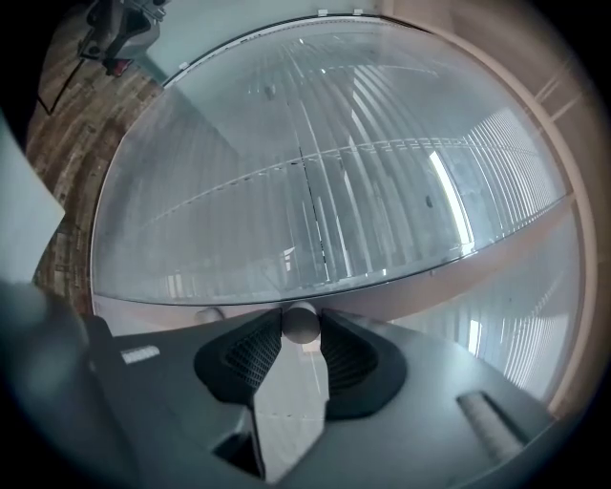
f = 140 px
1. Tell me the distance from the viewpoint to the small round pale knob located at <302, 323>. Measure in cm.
10.4 cm
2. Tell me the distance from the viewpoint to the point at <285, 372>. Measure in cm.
10.5 cm
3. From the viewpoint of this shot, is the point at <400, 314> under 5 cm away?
no
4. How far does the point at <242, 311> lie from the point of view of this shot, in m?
0.123 m
